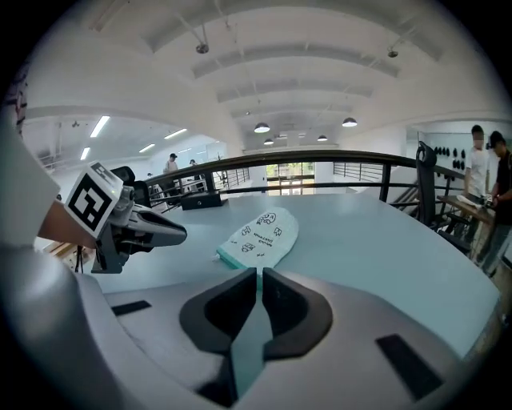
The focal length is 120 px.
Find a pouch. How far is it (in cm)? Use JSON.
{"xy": [260, 235], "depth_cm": 27.4}
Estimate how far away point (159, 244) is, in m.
0.16
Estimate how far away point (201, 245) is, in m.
0.32
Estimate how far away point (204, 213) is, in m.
0.57
